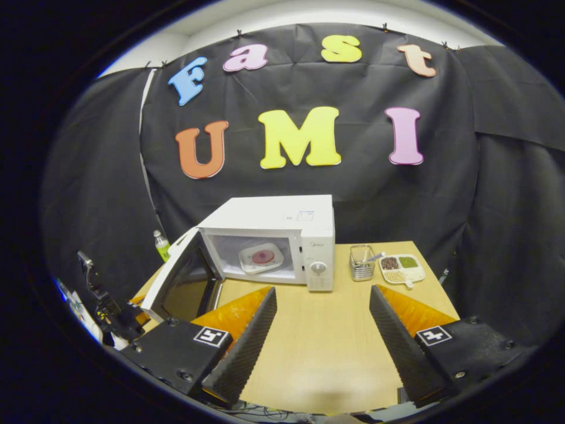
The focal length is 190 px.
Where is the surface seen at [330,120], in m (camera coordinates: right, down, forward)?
(0.193, -0.461, 0.717)

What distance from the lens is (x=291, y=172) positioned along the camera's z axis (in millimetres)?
846

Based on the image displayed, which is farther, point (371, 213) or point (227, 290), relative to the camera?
point (371, 213)

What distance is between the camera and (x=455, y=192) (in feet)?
2.057

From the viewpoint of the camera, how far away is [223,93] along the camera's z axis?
2.263 feet

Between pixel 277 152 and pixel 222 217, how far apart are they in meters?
0.423

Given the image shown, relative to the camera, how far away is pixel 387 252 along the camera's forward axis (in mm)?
688

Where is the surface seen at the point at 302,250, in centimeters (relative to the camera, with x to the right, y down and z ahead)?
(5.2, 11.5, 48.0)

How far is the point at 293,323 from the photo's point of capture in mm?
424

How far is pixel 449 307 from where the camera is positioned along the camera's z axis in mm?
315

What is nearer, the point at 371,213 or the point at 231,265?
the point at 231,265

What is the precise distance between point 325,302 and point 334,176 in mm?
591

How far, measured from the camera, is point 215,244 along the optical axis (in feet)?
1.914

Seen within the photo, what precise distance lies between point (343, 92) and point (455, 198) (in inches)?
31.86

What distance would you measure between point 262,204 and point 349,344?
599 mm

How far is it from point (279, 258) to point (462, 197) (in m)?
0.962

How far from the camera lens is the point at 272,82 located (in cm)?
68.0

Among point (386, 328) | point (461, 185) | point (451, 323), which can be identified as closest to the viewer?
point (451, 323)

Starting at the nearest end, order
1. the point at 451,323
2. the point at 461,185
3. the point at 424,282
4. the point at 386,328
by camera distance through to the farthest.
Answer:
the point at 451,323 < the point at 386,328 < the point at 424,282 < the point at 461,185

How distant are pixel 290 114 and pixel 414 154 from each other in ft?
1.960

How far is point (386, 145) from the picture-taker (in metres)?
0.679

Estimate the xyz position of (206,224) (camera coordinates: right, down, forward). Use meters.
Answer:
(-0.245, 0.041, 0.562)
